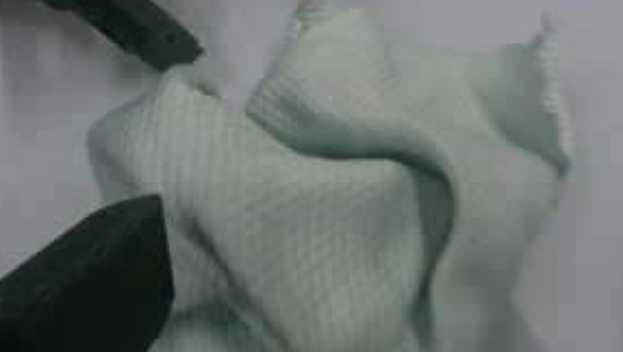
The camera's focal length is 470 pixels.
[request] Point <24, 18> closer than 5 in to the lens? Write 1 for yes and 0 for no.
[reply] 0
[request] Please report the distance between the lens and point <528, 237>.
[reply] Around 12.9 cm.
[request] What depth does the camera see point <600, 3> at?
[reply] Depth: 18.3 cm.
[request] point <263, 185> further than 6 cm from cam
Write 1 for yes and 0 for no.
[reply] 1
